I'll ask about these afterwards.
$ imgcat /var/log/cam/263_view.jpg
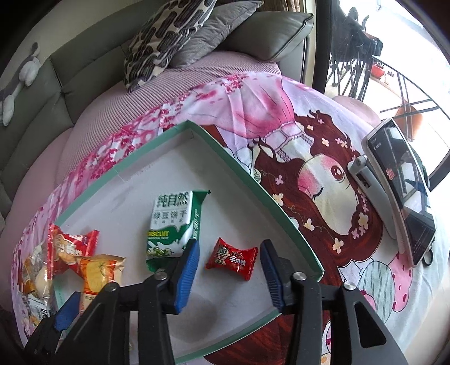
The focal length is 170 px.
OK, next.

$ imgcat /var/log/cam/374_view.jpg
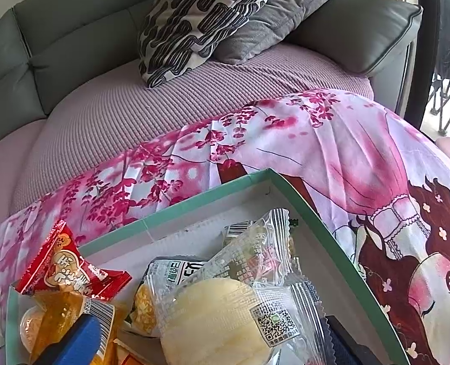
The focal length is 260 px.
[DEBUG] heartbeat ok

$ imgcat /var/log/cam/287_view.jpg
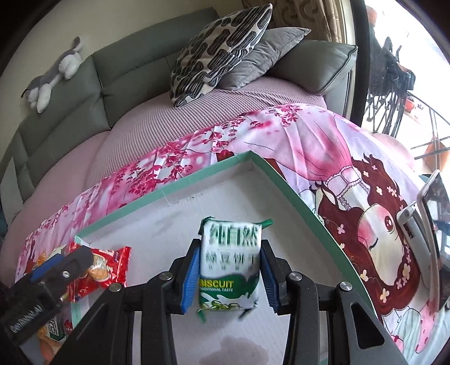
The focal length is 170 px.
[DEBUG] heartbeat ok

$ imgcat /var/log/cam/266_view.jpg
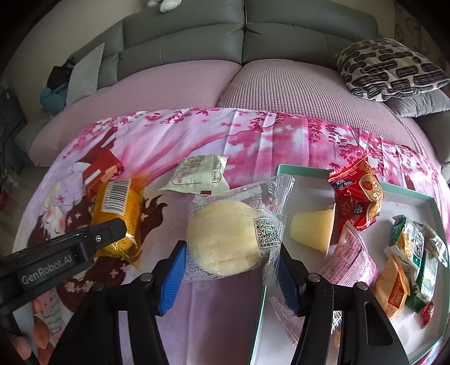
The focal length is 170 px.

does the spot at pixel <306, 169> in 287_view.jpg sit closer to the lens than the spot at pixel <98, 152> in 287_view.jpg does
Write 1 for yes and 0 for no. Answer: 1
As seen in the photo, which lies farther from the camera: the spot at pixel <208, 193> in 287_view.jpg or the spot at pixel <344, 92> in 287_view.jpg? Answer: the spot at pixel <344, 92> in 287_view.jpg
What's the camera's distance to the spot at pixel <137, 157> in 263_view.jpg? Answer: 0.203 meters
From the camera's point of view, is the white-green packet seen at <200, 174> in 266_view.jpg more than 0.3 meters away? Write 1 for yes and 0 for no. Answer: 0
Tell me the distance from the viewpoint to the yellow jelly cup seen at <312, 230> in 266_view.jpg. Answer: 0.127 meters
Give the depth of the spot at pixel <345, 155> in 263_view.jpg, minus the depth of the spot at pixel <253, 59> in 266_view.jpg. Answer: -0.434 meters
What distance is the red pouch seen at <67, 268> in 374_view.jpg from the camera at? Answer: 0.161 meters
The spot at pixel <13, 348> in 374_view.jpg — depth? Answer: 0.140 meters
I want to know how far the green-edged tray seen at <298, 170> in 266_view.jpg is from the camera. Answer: 0.167 meters
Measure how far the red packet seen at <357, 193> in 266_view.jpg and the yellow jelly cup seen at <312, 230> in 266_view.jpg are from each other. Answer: 0.053 meters
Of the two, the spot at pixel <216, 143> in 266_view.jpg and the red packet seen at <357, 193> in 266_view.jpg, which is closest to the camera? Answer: the red packet seen at <357, 193> in 266_view.jpg
